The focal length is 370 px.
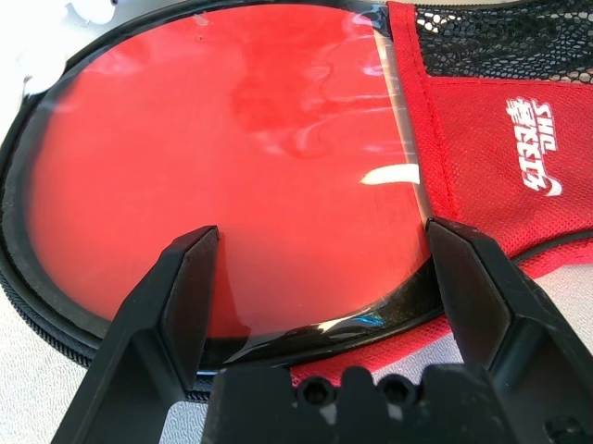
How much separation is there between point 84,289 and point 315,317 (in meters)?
0.074

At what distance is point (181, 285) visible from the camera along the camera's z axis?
0.086 meters

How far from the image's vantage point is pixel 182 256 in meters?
0.092

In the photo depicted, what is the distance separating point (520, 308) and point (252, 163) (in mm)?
94

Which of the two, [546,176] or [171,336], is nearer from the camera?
[171,336]

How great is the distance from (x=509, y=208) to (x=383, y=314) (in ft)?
0.175

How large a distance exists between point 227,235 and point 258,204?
0.015 metres

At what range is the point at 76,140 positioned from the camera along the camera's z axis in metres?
0.140

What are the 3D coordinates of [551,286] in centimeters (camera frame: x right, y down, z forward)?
(8.5, 2.1, 12.2)

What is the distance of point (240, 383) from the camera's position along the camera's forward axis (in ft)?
0.202

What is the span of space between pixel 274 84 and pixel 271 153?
0.112 feet

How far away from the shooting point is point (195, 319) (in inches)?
3.67

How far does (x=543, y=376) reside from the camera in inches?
2.63

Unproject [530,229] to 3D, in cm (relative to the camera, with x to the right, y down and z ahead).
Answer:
(7.4, 0.2, 11.5)

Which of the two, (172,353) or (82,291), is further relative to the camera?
(82,291)

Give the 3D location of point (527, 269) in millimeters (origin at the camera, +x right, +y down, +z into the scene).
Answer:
(71, 14, 112)

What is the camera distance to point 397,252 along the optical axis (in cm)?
11.4

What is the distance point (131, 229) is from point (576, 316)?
150mm

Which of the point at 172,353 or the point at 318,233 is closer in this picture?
the point at 172,353

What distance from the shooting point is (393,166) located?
12.8 centimetres

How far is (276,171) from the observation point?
13.0 centimetres
